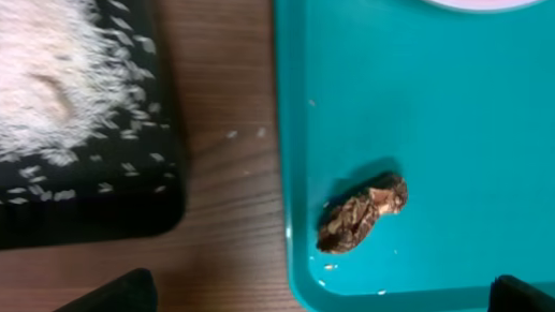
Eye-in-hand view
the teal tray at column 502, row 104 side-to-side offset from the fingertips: Right: 119 millimetres
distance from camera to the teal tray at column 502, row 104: 229 millimetres
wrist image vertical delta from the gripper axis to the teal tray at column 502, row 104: Up: 7 millimetres
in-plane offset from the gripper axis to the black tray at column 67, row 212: Left: 168 millimetres and down: 56 millimetres
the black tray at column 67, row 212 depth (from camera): 226 millimetres
